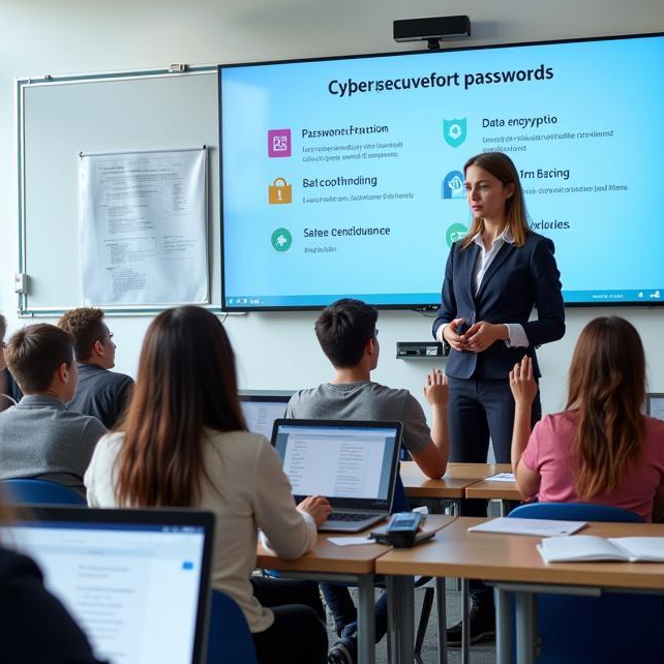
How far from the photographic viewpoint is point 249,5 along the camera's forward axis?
6985mm

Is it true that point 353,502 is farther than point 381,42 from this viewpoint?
No

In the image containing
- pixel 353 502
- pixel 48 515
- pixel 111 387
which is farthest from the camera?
pixel 111 387

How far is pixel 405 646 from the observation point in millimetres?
3204

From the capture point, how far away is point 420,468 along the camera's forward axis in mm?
4110

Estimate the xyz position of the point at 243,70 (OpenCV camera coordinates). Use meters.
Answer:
(-0.48, -1.42, 6.93)

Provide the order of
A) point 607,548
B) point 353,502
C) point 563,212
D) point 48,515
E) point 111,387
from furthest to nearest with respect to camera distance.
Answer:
point 563,212
point 111,387
point 353,502
point 607,548
point 48,515

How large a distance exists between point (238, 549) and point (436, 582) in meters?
1.64

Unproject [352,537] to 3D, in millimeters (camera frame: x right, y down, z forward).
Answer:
(50, 514, 3170)

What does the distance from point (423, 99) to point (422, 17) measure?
44 centimetres

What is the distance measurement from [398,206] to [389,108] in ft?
1.68

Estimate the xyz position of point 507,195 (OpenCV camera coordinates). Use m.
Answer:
(0.70, -0.54, 5.09)

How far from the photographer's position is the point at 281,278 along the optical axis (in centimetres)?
688

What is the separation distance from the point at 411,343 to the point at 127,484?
420cm

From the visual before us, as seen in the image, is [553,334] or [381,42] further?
[381,42]

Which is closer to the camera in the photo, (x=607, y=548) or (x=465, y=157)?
(x=607, y=548)

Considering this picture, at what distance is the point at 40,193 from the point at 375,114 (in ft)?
6.98

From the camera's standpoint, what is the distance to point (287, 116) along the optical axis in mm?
6843

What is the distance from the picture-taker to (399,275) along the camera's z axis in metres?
6.66

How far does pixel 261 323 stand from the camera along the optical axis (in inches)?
275

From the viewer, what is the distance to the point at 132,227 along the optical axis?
7221 millimetres

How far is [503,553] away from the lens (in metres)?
2.84

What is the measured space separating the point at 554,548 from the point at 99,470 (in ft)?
3.28
